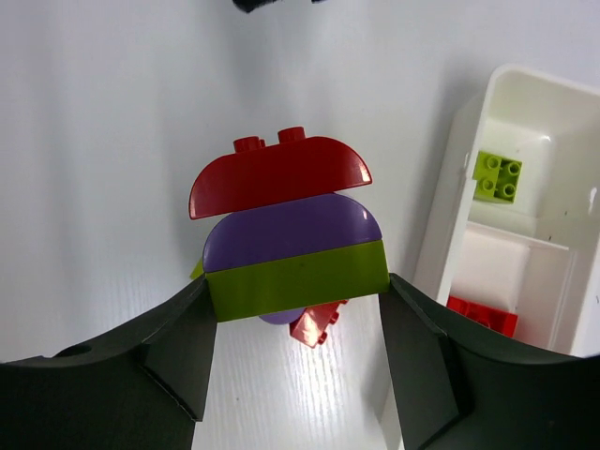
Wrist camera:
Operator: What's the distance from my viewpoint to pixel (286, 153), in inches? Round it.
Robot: 5 inches.
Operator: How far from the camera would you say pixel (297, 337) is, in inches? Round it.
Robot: 10 inches.
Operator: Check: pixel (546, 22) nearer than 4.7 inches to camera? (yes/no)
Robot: No.
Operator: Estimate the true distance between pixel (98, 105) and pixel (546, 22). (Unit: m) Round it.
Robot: 0.35 metres.
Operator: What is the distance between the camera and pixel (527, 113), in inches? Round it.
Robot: 11 inches.
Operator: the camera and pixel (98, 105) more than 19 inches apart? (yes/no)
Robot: No.
